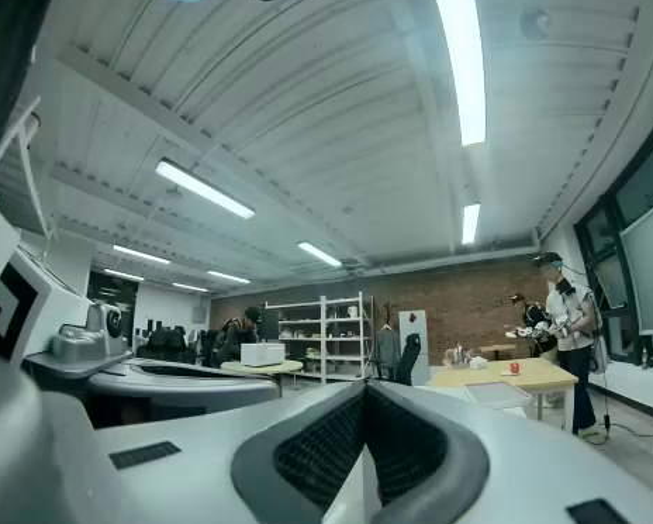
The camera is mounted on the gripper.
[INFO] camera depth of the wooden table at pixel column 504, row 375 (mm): 1044
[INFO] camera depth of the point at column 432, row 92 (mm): 1178
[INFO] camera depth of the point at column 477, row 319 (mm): 3421
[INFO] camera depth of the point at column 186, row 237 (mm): 4040
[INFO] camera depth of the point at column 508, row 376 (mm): 1003
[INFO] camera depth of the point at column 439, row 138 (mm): 1541
